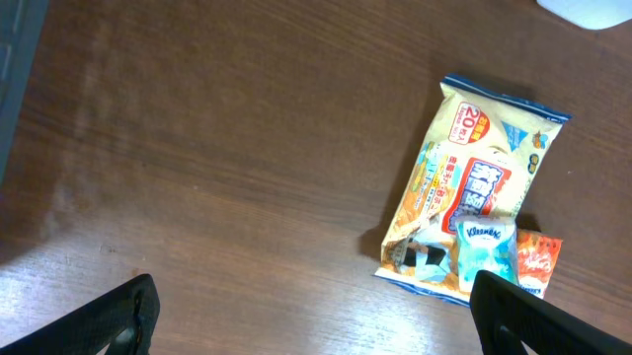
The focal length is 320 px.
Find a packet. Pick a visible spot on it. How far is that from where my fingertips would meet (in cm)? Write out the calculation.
Where the fingertips would meet: pixel (314, 291), depth ≈ 9.5 cm
Packet: pixel (492, 131), depth ≈ 31.6 cm
Forward = object depth - fingertip depth = 31.6 - 9.5 = 22.1 cm
Right of the fingertips ≈ 17.5 cm
Down from the fingertips ≈ -8.0 cm
Total distance = √(forward² + right² + down²) = √(22.1² + 17.5² + (-8.0)²) = 29.3 cm
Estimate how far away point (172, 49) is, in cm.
29.3
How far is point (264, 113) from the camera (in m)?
0.313
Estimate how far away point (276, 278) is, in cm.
34.3
